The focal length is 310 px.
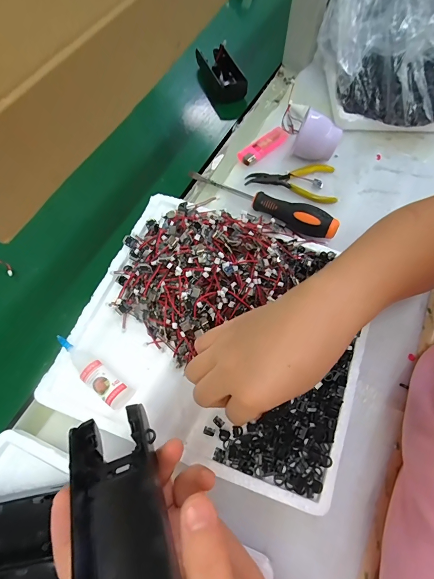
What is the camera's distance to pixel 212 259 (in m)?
0.305

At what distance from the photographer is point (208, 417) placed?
0.924 feet

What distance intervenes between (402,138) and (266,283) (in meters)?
0.326

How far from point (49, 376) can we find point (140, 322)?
9.4 centimetres

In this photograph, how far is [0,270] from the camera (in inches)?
27.13

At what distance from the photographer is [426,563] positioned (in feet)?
0.558

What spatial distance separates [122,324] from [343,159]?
1.182 feet

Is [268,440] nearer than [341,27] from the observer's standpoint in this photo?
Yes

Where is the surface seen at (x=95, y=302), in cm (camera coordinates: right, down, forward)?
(-12.3, 1.5, 32.7)

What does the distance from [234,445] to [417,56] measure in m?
0.509

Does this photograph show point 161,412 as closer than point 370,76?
Yes

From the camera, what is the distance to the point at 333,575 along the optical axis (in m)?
0.238

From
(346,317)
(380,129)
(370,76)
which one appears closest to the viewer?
(346,317)

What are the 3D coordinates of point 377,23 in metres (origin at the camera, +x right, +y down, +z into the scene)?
(0.211, -0.345, 0.417)

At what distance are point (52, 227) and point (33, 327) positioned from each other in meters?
0.234

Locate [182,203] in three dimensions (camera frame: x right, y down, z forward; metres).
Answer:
(-0.039, -0.098, 0.370)

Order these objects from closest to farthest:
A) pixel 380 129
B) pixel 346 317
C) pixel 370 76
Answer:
1. pixel 346 317
2. pixel 370 76
3. pixel 380 129

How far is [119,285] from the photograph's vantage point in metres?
0.332

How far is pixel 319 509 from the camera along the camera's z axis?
241 mm

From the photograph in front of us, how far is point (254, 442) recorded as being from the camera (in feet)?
0.875

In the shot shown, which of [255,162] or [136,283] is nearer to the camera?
[136,283]

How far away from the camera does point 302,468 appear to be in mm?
258
